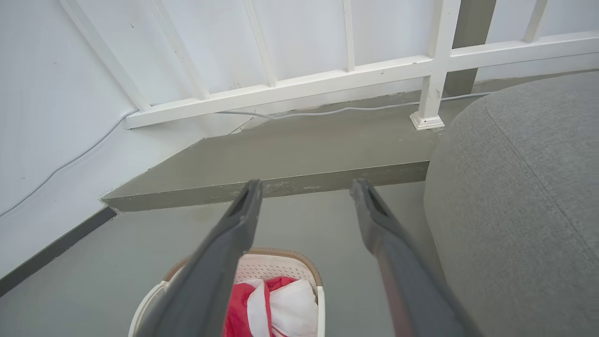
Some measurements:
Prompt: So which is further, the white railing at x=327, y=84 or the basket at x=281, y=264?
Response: white railing

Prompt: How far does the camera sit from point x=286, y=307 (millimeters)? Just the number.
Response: 395

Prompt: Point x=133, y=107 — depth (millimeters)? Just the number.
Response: 663

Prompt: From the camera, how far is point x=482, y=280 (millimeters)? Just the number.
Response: 226

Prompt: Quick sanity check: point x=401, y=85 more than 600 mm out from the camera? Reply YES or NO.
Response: YES

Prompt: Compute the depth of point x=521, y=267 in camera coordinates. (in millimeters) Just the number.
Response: 181

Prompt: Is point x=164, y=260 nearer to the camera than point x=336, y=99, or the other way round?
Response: point x=164, y=260

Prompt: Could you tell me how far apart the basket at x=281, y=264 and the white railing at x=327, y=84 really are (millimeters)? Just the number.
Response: 415

